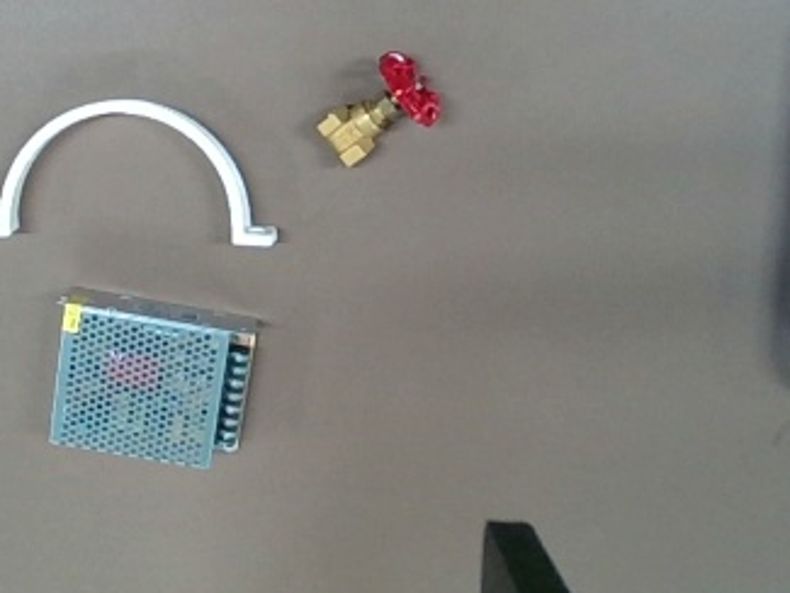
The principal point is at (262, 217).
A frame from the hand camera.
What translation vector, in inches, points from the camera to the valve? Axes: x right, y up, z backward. (2.1, 2.2, -23.3)
